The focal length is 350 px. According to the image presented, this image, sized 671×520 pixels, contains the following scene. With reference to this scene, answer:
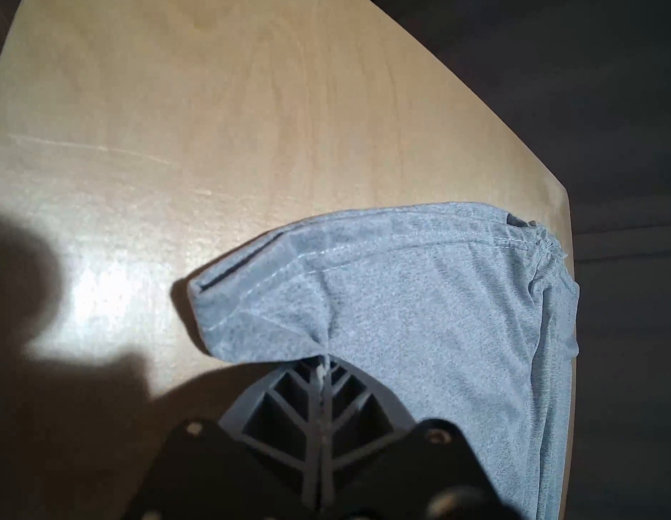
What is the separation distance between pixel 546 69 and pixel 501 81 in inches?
5.50

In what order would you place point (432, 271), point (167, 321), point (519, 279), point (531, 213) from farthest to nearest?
point (531, 213)
point (519, 279)
point (432, 271)
point (167, 321)

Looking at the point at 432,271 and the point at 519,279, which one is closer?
the point at 432,271

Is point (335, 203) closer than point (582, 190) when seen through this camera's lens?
Yes

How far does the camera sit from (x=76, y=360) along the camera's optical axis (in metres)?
0.07

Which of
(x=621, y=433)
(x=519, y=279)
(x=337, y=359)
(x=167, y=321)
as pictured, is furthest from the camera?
(x=621, y=433)

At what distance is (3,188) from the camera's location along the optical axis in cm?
6.5

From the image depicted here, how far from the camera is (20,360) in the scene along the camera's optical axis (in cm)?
6.5

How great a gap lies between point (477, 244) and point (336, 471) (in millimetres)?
182

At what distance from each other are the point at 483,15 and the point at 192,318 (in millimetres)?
1402

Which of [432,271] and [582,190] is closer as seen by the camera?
[432,271]

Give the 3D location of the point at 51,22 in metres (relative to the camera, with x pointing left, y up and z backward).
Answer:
(0.073, 0.062, -0.071)

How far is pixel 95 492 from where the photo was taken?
7.2cm

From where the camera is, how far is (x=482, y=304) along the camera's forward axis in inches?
8.87

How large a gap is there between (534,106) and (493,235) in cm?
98.2

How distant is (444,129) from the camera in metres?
0.21

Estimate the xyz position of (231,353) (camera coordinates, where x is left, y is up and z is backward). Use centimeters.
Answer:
(3.1, -2.8, -10.2)

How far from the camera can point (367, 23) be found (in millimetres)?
166

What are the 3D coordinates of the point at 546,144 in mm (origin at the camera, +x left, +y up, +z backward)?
(-606, 333, -953)

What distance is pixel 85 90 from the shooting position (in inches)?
3.08

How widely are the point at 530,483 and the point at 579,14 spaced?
3.974ft

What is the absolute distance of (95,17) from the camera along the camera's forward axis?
0.08m

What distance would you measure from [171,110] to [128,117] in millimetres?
13
